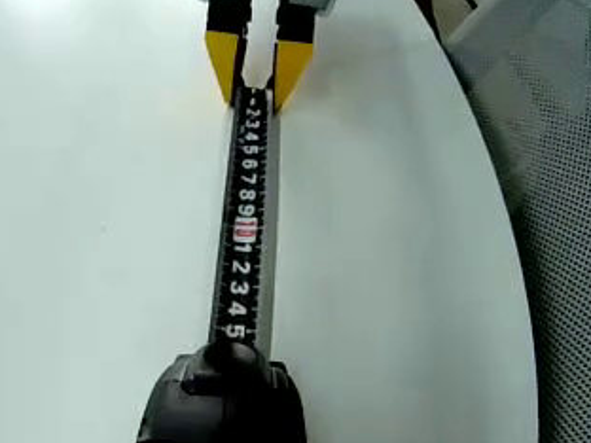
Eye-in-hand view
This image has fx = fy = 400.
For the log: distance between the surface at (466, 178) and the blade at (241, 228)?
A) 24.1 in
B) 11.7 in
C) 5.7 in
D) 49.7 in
C
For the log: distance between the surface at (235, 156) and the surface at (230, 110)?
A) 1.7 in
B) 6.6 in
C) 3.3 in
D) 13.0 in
A
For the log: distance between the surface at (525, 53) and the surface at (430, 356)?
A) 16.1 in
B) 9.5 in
B
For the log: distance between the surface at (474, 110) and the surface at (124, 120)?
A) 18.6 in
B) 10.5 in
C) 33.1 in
B
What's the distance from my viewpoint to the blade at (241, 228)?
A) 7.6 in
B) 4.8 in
A
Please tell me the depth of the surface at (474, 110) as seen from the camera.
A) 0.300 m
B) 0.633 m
A
